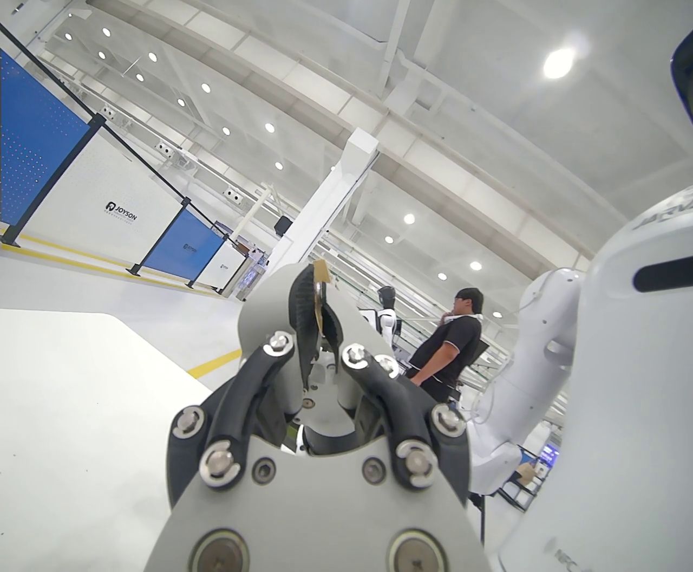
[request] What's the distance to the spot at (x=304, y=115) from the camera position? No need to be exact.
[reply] 408 centimeters
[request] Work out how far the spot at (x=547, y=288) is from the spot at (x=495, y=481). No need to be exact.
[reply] 32 centimeters
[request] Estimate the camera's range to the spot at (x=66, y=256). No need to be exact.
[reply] 214 centimeters
